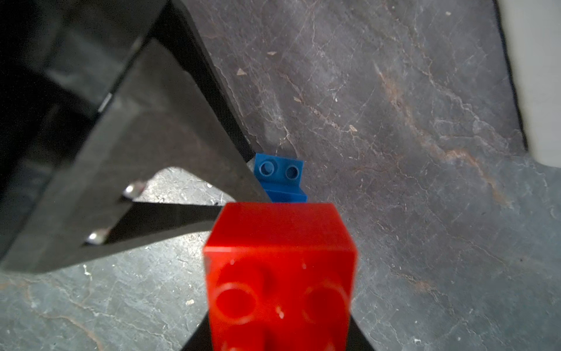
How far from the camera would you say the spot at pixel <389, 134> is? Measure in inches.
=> 6.0
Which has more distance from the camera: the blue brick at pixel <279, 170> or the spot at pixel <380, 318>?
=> spot at pixel <380, 318>
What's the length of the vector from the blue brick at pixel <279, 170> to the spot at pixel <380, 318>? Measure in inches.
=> 6.5
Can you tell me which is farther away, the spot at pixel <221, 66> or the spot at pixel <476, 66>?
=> spot at pixel <476, 66>
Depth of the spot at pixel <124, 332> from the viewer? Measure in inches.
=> 5.9
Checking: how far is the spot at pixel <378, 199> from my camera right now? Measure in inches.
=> 6.3
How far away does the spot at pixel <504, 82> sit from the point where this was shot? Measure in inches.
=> 6.3
